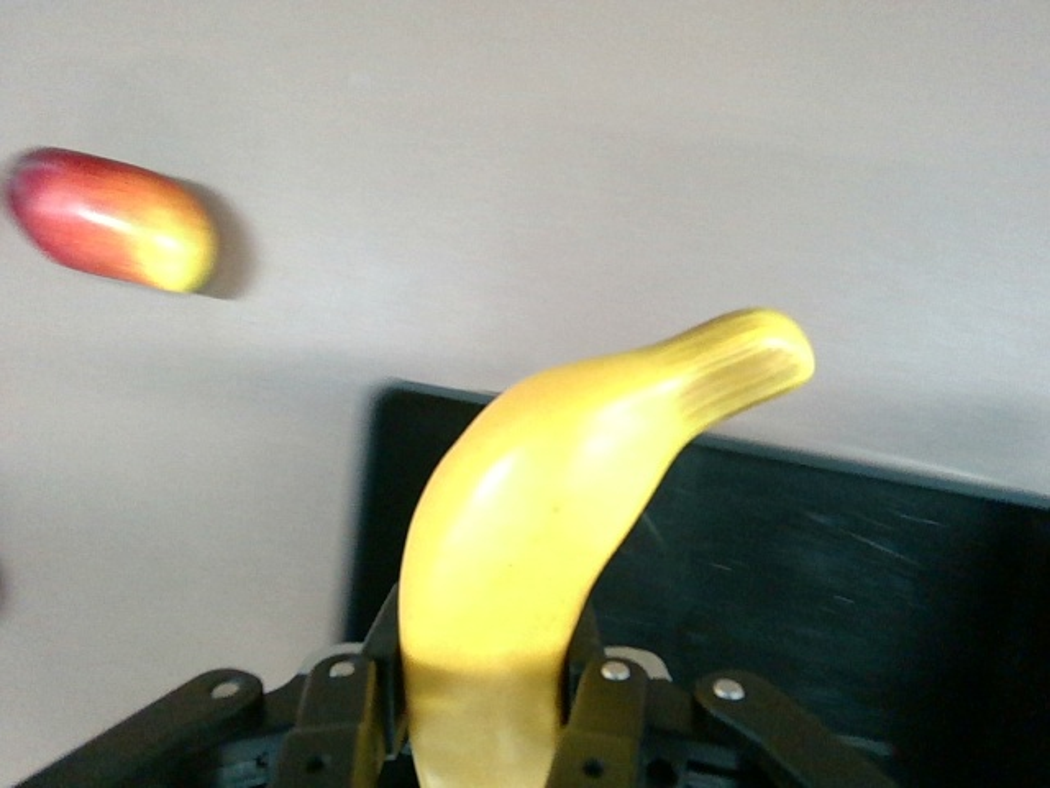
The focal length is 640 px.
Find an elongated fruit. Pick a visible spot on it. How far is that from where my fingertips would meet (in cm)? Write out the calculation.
Where the fingertips would meet: pixel (490, 641), depth ≈ 16.4 cm
Elongated fruit: pixel (552, 475), depth ≈ 11.9 cm
Ahead = object depth − fingertip depth = 11.9 − 16.4 = -4.5 cm
Right of the fingertips ≈ 1.4 cm
Down from the fingertips ≈ -4.8 cm
Straight-line distance = √(ahead² + right² + down²) = √((-4.5)² + 1.4² + (-4.8)²) = 6.7 cm
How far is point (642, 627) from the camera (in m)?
0.34
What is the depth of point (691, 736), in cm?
10.6
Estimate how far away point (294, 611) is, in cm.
38.4
